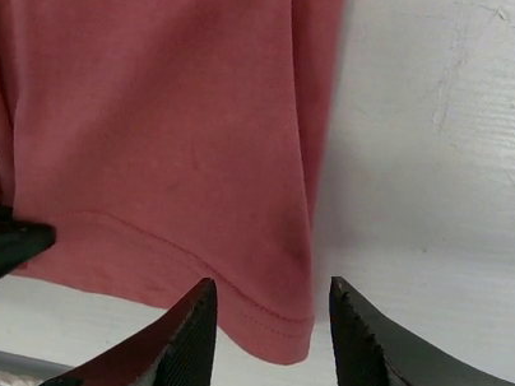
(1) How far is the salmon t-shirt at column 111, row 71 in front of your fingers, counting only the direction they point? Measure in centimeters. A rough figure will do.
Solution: 6 centimeters.
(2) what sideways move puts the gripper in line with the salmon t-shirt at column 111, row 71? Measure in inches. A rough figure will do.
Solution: Left by 2 inches.
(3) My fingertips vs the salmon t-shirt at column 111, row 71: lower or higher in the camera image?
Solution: Lower.
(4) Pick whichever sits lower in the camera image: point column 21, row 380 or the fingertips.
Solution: Point column 21, row 380.
